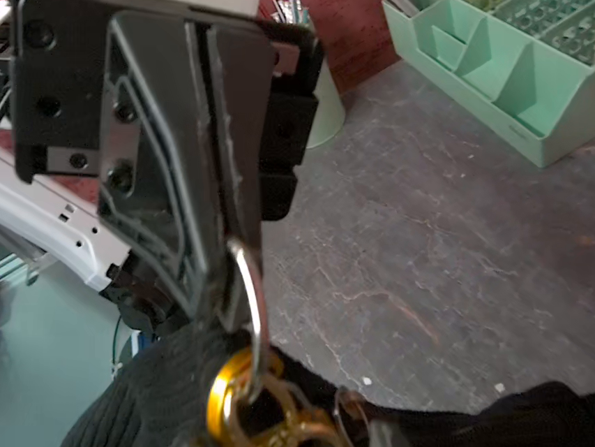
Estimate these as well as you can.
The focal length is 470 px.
What's the depth of the spot at (x=376, y=293) in this frame? I need it in centimeters. Number only.
Answer:
51.1
farther from camera: the spot at (x=257, y=312) or the spot at (x=361, y=336)?
Answer:
spot at (x=361, y=336)
Which is nearest the camera out of the spot at (x=176, y=181) and the spot at (x=31, y=288)?
Answer:
spot at (x=176, y=181)
Distance of the spot at (x=376, y=293) relative to the spot at (x=257, y=312)? I need it in centimeters. Number only.
Answer:
42.9
What depth would a depth sensor at the camera report for the spot at (x=413, y=47)? I need it in centimeters. Number only.
Answer:
66.9
